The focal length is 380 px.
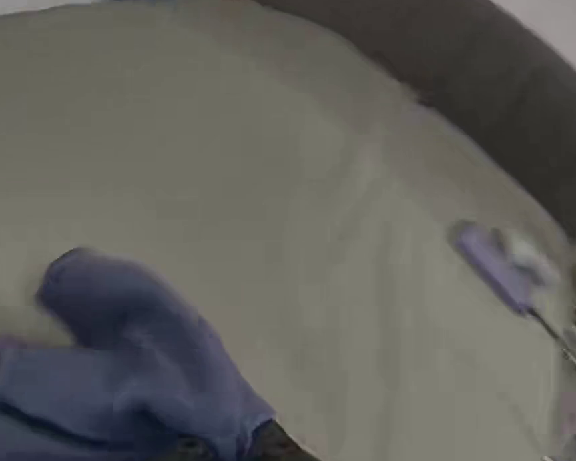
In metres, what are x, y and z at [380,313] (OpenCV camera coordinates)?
(0.095, 0.083, 0.373)

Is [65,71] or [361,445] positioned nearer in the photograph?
[361,445]

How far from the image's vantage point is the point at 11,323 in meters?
0.215

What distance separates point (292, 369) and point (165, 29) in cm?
64.6

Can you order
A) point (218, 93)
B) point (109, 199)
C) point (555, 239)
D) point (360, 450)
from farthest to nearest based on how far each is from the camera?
1. point (555, 239)
2. point (218, 93)
3. point (109, 199)
4. point (360, 450)

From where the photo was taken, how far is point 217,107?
1.616ft

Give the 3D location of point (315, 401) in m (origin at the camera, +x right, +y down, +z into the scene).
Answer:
(0.024, 0.136, 0.281)

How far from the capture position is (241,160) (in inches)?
17.18

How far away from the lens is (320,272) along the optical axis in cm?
37.3

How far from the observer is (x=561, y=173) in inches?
25.99

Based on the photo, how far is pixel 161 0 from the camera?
751 mm

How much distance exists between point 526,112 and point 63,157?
2.640 ft

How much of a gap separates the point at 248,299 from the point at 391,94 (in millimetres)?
578

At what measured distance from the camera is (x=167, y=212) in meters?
0.343

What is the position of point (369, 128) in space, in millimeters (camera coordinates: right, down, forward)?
(136, -169, 608)

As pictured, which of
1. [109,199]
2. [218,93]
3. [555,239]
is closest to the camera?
[109,199]

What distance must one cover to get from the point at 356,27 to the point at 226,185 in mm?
627

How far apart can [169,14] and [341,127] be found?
45.3 centimetres

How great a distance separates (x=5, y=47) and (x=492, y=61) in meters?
0.885

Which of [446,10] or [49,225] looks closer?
[49,225]

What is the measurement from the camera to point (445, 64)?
0.722 meters

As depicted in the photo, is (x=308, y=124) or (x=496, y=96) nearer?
(x=308, y=124)

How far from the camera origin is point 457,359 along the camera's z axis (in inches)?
15.04
